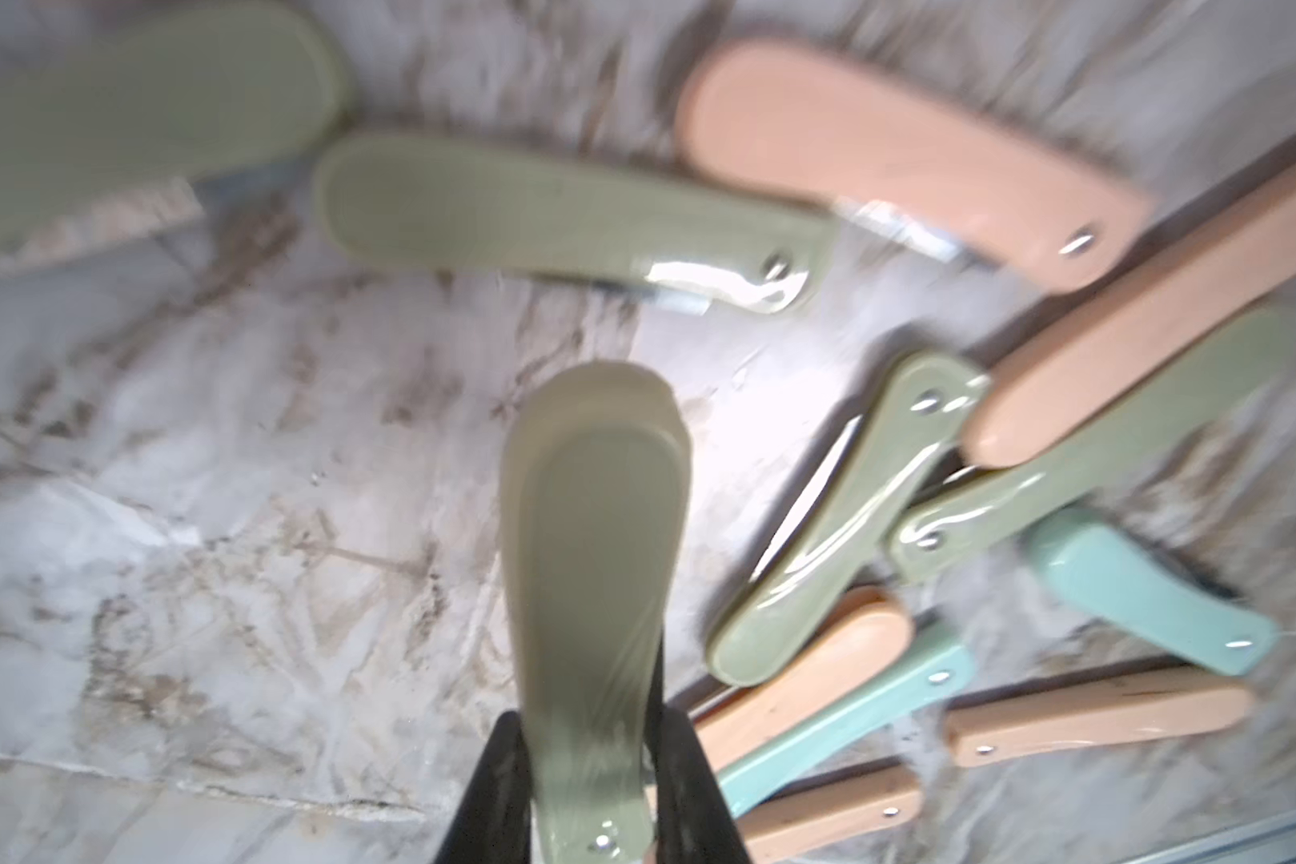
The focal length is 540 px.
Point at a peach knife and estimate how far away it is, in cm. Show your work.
Pixel: (1124, 315)
Opposite edges: (1149, 260), (1200, 337)
Size in the image = √((1200 - 1149)² + (337 - 260)²) = 92 px
Physical size ≈ 2.1 cm
Depth = focal length · physical size / size in the image = 540 · 2.1 / 92 = 12.3 cm
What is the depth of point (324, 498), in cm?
13.1
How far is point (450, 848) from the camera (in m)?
0.065
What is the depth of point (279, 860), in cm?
18.4
